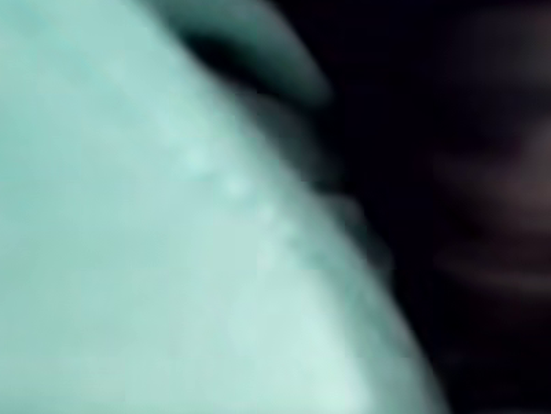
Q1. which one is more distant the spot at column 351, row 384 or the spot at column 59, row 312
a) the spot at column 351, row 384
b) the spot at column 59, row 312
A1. a)

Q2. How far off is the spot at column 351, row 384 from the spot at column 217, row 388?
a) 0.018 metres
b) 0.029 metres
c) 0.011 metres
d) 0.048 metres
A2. b)

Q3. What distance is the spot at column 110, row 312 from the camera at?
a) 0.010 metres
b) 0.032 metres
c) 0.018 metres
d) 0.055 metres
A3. d)

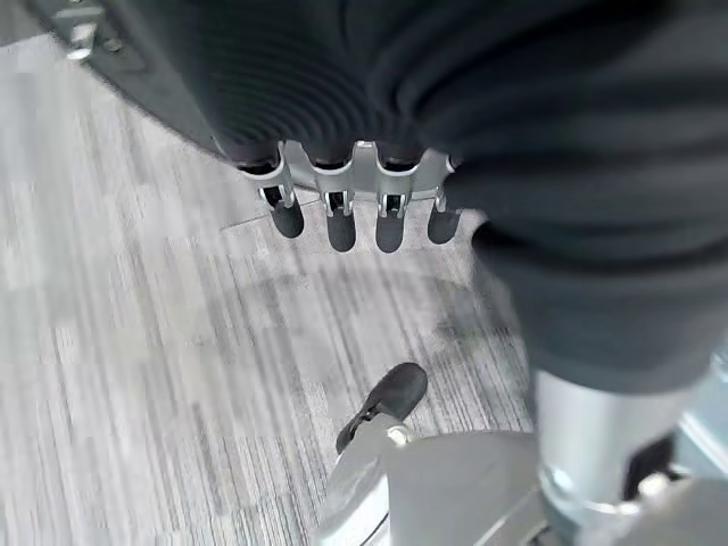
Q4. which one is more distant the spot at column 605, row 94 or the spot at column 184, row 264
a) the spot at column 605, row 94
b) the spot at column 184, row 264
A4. b)

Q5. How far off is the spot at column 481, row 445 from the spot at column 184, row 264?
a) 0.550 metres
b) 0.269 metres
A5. a)

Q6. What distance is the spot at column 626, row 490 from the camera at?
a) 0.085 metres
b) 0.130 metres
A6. a)

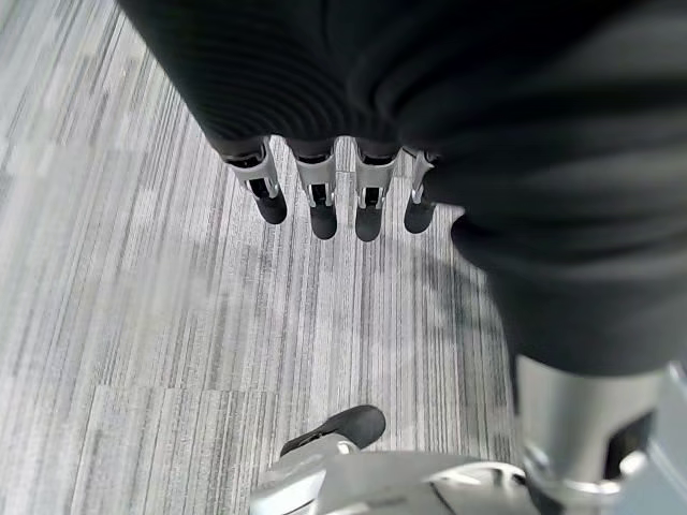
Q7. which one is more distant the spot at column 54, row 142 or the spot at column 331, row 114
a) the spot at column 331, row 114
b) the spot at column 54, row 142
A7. b)

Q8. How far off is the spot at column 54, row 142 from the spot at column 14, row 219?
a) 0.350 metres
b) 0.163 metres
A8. b)

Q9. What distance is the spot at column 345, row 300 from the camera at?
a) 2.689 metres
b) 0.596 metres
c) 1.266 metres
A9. b)

